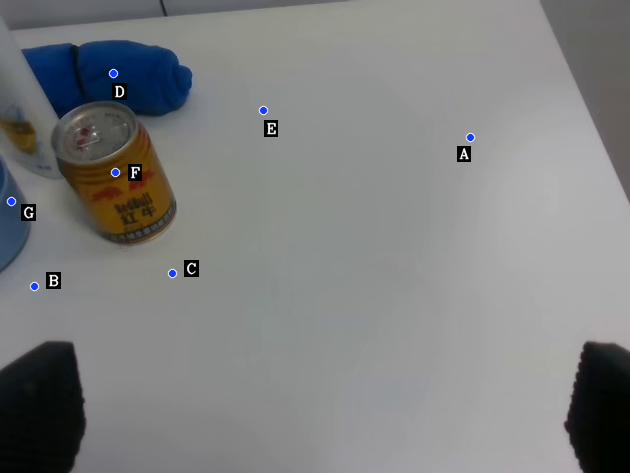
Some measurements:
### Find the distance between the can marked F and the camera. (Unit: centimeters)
approx. 41.3 cm

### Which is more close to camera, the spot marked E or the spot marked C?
the spot marked C

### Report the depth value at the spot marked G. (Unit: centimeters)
approx. 45.2 cm

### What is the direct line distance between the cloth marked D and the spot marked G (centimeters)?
approx. 14.0 cm

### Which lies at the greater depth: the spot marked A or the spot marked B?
the spot marked A

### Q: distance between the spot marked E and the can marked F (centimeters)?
approx. 18.7 cm

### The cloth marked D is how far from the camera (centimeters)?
approx. 51.5 cm

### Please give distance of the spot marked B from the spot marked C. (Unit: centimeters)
approx. 10.1 cm

